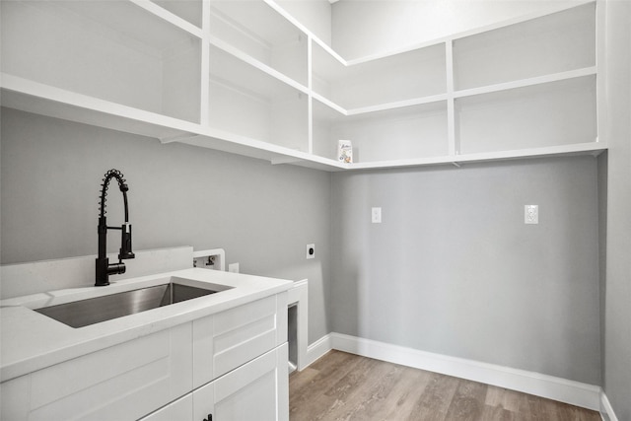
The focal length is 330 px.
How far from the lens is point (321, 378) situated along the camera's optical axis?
2318mm

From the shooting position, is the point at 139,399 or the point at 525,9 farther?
the point at 525,9

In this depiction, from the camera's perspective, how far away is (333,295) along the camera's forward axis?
288cm

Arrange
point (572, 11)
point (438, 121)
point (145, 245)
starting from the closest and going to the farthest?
point (145, 245) → point (572, 11) → point (438, 121)

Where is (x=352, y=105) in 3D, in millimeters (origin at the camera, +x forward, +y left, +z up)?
(2826, -314, 897)

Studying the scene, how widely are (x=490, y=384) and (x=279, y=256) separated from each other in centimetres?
165

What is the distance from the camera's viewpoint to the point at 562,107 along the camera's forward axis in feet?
6.77

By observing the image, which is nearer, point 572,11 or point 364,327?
point 572,11

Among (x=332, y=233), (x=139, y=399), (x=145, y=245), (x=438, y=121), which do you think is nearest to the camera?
(x=139, y=399)

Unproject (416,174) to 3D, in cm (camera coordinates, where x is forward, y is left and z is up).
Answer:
(252, -76, 28)

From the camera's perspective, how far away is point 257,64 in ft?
5.61

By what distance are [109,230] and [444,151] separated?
2.14 meters

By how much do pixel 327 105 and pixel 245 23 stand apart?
2.37 feet

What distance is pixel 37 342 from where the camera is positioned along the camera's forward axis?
2.38 feet

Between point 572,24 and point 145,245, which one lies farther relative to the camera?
point 572,24

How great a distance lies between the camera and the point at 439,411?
193 cm

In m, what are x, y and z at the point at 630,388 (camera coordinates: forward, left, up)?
(1.38, -1.31, -0.74)

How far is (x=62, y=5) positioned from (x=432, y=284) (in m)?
2.54

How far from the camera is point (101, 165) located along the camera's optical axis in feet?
4.43

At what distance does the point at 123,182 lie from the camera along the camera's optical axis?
1.23 m

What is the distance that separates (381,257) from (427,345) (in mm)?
720

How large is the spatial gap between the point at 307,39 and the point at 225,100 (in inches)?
25.3

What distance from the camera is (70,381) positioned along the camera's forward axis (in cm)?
73
